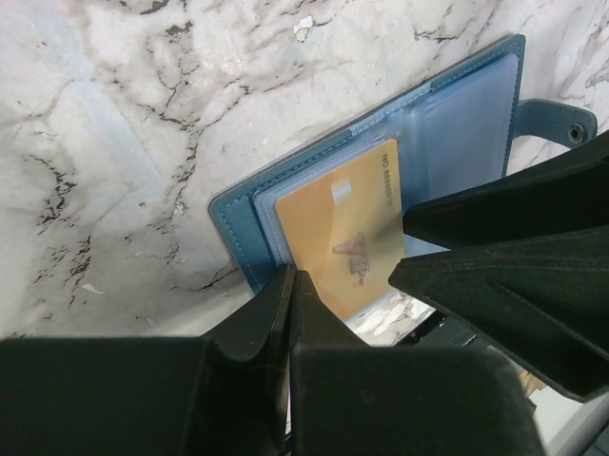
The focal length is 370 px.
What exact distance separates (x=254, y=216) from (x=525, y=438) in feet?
0.36

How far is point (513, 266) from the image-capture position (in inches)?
4.87

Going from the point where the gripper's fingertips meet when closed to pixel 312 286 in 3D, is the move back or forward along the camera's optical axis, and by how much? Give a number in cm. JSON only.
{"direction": "back", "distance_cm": 2.9}

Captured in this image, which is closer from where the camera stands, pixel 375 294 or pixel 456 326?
pixel 375 294

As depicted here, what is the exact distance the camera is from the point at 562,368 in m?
0.14

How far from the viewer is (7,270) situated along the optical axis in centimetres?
9.8

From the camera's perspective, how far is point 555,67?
0.668 ft

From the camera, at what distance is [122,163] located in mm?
102

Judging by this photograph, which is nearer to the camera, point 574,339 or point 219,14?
point 219,14

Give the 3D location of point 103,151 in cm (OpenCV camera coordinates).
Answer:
(-5.4, -2.1, 9.7)

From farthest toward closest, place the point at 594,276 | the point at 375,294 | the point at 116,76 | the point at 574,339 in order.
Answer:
1. the point at 375,294
2. the point at 574,339
3. the point at 594,276
4. the point at 116,76

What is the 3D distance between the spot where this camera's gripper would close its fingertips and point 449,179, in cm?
9.1

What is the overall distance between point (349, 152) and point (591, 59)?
0.19 m

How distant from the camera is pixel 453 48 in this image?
0.498 feet

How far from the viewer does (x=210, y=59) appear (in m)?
0.10

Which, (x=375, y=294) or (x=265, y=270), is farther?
(x=375, y=294)

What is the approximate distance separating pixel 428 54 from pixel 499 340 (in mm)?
114

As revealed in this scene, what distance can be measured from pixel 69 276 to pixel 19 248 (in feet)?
0.05

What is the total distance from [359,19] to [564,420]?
2462 mm

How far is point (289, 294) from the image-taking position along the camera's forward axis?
0.11 m

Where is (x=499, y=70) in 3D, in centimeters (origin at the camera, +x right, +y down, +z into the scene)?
(8.4, -7.0, 16.0)

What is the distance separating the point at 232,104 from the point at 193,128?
1.4 centimetres

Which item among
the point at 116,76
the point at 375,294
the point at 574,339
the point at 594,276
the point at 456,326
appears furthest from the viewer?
the point at 456,326

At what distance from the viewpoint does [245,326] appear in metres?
0.09

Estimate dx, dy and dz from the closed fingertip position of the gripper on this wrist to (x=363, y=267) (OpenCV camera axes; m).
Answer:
(0.033, -0.003, 0.023)

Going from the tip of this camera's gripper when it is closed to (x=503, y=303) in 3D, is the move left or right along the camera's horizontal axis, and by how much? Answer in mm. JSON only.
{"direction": "right", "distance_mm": 78}

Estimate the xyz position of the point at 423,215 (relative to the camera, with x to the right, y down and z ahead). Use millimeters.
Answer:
(53, -8, 169)
